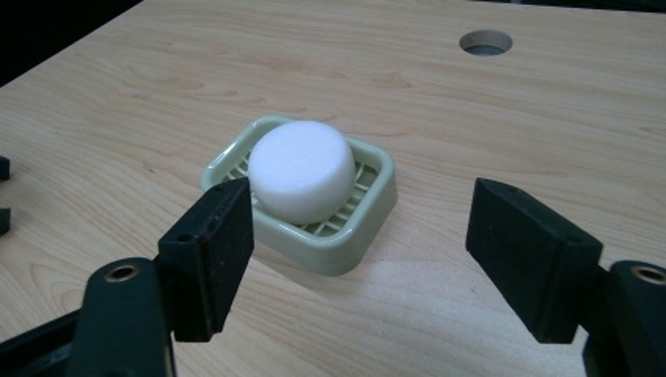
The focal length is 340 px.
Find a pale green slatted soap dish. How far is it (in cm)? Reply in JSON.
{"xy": [327, 245], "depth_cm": 18.8}
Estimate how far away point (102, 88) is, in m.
0.403
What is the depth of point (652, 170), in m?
0.222
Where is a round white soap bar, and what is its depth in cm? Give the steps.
Position in the image: (302, 172)
Opposite edges: (248, 172), (354, 172)
Size in pixels = 354 - 248 = 106 px
Real size ≈ 6.3 cm
Distance from the camera = focal length * real size / size in pixels = 340 * 6.3 / 106 = 20.2 cm
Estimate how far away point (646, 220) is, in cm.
20.2
